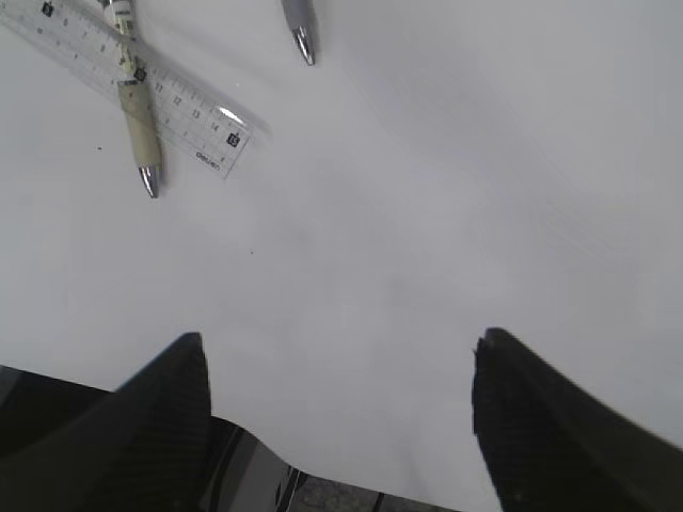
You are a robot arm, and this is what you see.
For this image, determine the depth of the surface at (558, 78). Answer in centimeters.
23.1 cm
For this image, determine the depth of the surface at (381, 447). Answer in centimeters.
30.0 cm
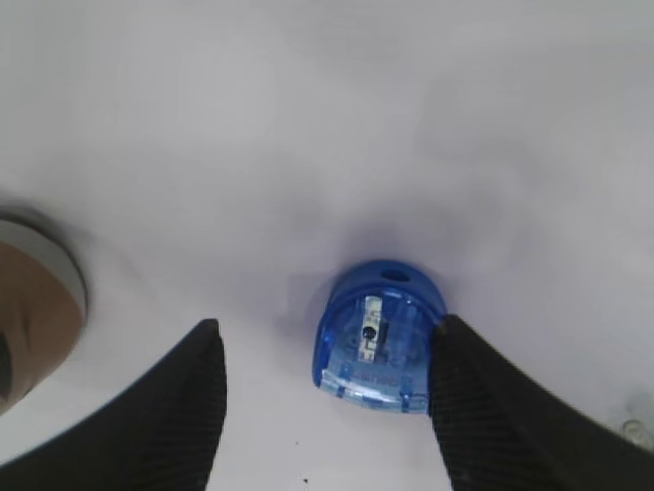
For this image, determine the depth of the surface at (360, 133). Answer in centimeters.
13.3 cm
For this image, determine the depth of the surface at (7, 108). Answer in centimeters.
15.0 cm
